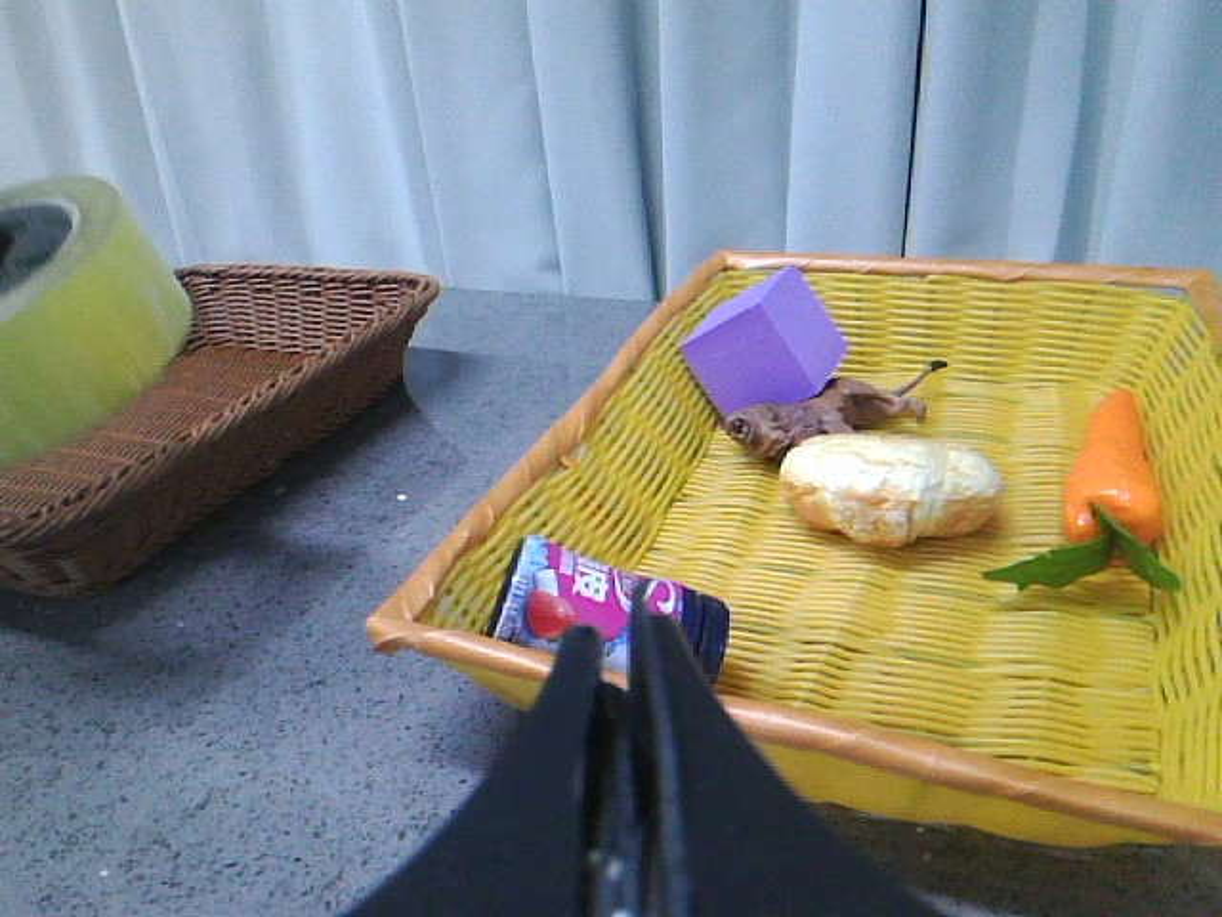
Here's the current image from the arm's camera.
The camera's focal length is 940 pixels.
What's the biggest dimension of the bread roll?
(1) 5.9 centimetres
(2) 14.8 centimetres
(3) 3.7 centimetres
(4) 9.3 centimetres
(4) 9.3 centimetres
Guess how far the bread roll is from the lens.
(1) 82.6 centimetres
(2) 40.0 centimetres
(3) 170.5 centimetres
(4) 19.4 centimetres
(2) 40.0 centimetres
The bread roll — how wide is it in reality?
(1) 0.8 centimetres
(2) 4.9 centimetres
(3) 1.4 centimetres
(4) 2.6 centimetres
(2) 4.9 centimetres
